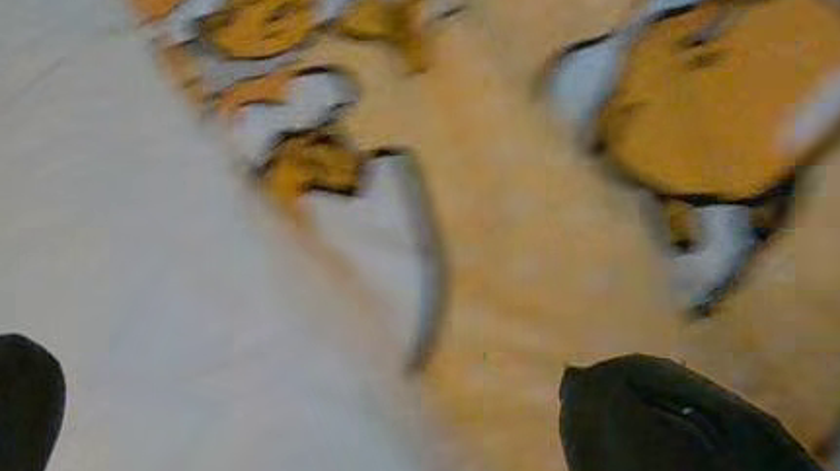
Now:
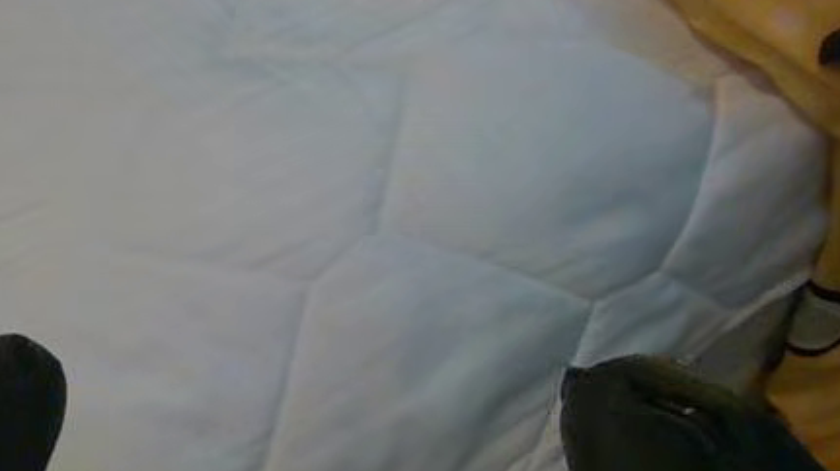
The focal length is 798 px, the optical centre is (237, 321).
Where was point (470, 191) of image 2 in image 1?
out of view
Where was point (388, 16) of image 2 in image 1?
[224, 352]
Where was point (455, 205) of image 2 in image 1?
out of view
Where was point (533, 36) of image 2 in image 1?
[313, 399]
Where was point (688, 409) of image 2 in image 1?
on the gripper
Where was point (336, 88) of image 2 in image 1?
[162, 414]
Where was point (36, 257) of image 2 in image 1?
out of view
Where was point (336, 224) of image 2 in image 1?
out of view
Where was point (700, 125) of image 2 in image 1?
out of view
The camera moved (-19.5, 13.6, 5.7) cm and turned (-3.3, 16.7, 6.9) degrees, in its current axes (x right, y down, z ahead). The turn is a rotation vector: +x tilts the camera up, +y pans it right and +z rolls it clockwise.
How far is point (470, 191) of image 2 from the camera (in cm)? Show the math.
Same point in image 1: out of view, so can't triangulate
Estimated depth ~ 30.4 cm
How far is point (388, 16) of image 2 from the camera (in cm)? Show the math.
Same point in image 1: (224, 352)
Lens distortion: small
With the camera's turn undone = (224, 352) rotated by (3.3, -16.7, -6.9) degrees = (-15, 322)
Parallax in x = -15 - 388 = -403 px
Pixels from centre = -15 - 237 = -252 px
Depth = (focal length * move right - pixels from centre * move ahead) / parallax = (798 * (-19.5) - (-252) * 5.7) / (-403) = (-15561 - (-1436.4)) / (-403) = -14124.6 / (-403) = 35.0 cm
